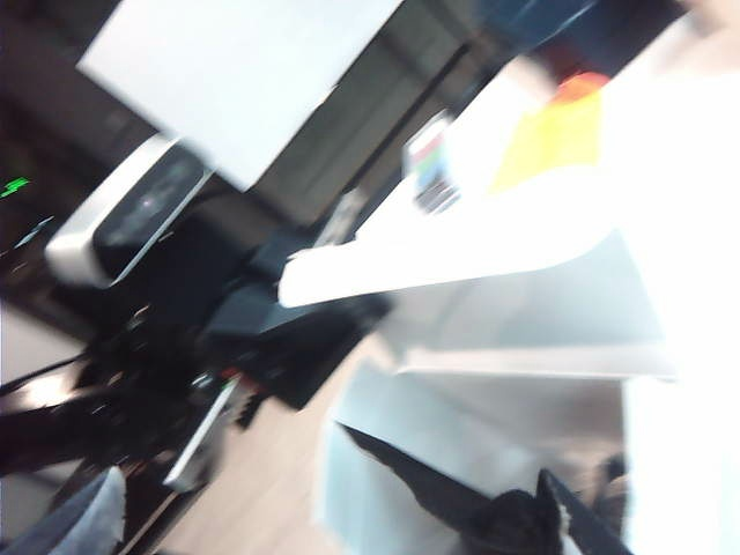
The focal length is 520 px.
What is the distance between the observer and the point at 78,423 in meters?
0.34

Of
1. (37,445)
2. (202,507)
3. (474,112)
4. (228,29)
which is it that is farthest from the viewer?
(202,507)

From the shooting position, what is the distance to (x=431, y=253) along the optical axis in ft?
0.48

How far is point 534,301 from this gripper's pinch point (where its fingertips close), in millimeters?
87

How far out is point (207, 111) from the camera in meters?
2.50

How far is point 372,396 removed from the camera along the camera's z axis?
0.729 ft

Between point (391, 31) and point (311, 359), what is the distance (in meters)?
2.60

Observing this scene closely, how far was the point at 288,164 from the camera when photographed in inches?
110.78

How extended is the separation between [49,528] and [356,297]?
130 mm

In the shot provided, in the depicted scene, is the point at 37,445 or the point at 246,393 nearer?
the point at 246,393

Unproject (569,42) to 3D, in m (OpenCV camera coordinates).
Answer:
(0.209, -0.253, 0.573)

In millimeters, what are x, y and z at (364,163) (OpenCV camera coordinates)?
(-65, -610, 2856)

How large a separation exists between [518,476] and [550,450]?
2.0 cm

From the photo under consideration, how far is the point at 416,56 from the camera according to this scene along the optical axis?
2.61 metres

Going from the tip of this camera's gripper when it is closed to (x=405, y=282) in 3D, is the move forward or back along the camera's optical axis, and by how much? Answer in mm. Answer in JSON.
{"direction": "forward", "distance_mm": 60}

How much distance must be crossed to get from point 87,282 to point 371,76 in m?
2.61

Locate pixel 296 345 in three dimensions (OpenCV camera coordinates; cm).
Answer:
(-3.6, 3.1, 23.7)

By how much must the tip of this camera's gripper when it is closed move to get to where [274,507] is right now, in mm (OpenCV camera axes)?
(-406, 902, 2049)

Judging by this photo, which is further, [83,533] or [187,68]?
[187,68]

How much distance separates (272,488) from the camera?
2.24 metres

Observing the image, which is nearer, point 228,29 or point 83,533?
point 83,533

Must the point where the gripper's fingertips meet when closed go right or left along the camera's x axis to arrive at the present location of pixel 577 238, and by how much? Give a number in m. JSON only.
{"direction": "right", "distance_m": 0.054}

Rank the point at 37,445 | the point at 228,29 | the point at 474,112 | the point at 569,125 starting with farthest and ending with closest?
the point at 228,29, the point at 474,112, the point at 569,125, the point at 37,445

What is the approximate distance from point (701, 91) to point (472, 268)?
1.523ft

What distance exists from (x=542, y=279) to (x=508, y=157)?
1.765 ft

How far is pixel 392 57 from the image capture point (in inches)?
102.27

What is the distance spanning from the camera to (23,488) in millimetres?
354
